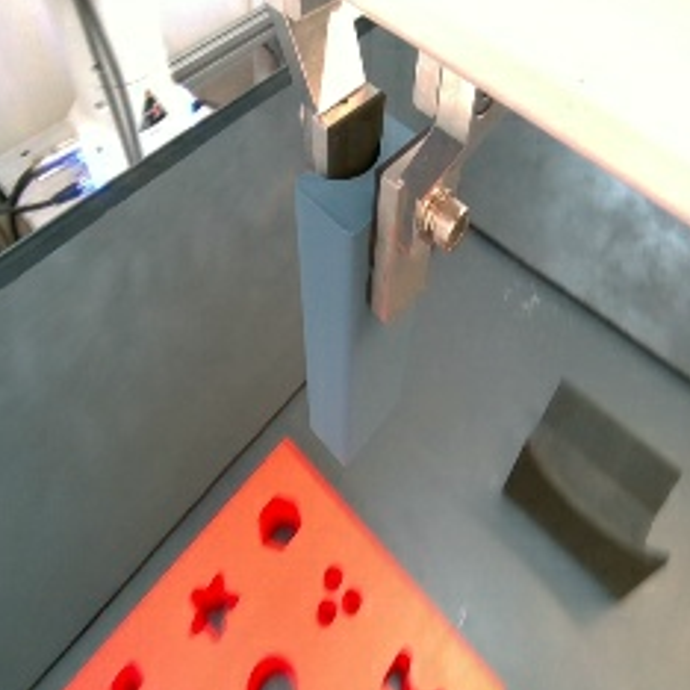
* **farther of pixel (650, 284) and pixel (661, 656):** pixel (650, 284)
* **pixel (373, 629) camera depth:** 34 centimetres
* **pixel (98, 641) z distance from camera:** 38 centimetres
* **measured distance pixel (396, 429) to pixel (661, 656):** 27 centimetres
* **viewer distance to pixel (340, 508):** 39 centimetres
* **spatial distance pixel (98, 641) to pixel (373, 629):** 23 centimetres
